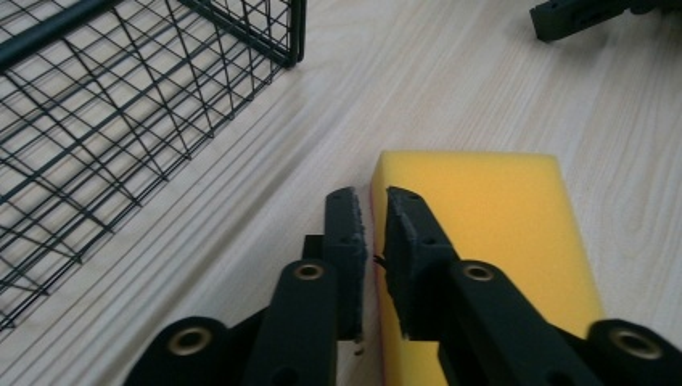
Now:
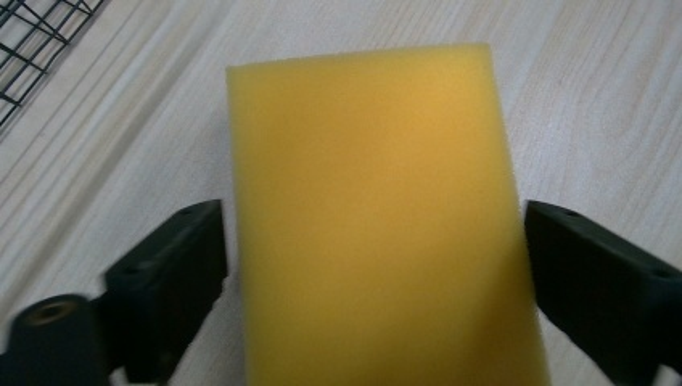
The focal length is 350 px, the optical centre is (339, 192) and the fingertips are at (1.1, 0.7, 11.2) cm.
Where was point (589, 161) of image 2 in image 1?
[616, 248]
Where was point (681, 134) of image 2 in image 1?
[677, 234]
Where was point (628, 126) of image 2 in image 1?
[640, 225]
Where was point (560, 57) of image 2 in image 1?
[586, 170]
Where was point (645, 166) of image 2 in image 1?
[657, 256]
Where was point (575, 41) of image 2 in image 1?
[594, 160]
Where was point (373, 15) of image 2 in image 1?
[453, 125]
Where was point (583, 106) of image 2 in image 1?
[606, 208]
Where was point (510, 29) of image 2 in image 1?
[549, 147]
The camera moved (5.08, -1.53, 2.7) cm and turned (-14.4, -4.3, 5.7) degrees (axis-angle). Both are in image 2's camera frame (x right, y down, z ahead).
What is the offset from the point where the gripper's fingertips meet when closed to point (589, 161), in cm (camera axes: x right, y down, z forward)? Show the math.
Same point in image 1: (616, 248)
Lens distortion: small
With the camera's turn undone = (616, 248) rotated by (14.4, 4.3, -5.7) degrees = (662, 129)
Shift in x = 662 − 589 = 73 px
Pixels from centre = 662 − 339 = 323 px
Depth = (focal length × move right − pixels from centre × move ahead) / shift = (350 × 5.08 − 323 × 2.7) / 73 = (1778 − 872.1) / 73 = 905.9 / 73 = 12.4 cm
Right of the camera = (x − centre x) × depth / focal length = (589 − 339) × 12.4 / 350 = 8.9 cm
Down from the camera = (y − centre y) × depth / focal length = (161 − 192) × 12.4 / 350 = -1.1 cm
Offset = (right, down, depth) − fingertips = (8.9, -1.1, 12.4) − (1.1, 0.7, 11.2) = (7.8, -1.8, 1.2) cm
Between the fingers? no
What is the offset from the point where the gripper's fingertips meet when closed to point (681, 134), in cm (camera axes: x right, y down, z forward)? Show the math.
Same point in image 1: (677, 234)
Lens distortion: small
With the camera's turn undone = (677, 234) rotated by (14.4, 4.3, -5.7) degrees = (736, 107)
Shift in x = 736 − 681 = 55 px
Pixels from centre = 736 − 339 = 397 px
Depth = (focal length × move right − pixels from centre × move ahead) / shift = (350 × 5.08 − 397 × 2.7) / 55 = (1778 − 1071.9) / 55 = 706.1 / 55 = 12.8 cm
Right of the camera = (x − centre x) × depth / focal length = (681 − 339) × 12.8 / 350 = 12.5 cm
Down from the camera = (y − centre y) × depth / focal length = (134 − 192) × 12.8 / 350 = -2.1 cm
Offset = (right, down, depth) − fingertips = (12.5, -2.1, 12.8) − (1.1, 0.7, 11.2) = (11.4, -2.8, 1.6) cm
Between the fingers? no
